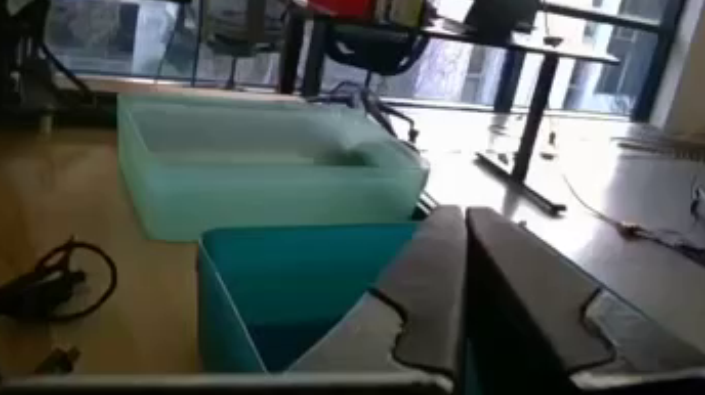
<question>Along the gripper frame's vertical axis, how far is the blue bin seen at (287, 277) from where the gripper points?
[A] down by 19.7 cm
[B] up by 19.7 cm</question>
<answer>A</answer>
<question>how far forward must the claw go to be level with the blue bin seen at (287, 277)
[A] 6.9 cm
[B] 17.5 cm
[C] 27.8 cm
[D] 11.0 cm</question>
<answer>C</answer>
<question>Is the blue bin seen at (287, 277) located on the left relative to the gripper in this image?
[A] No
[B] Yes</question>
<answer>B</answer>
